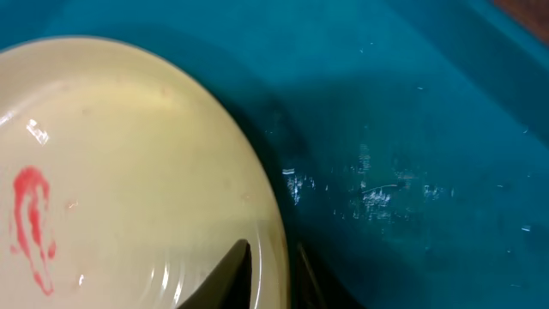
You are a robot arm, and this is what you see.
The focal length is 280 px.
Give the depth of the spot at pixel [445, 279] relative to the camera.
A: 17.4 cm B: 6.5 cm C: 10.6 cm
C: 10.6 cm
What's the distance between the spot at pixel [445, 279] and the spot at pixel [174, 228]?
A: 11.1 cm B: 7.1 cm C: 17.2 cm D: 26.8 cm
A: 11.1 cm
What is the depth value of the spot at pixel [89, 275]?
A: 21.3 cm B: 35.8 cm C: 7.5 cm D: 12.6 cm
D: 12.6 cm
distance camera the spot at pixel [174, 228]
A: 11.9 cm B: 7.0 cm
A: 11.9 cm
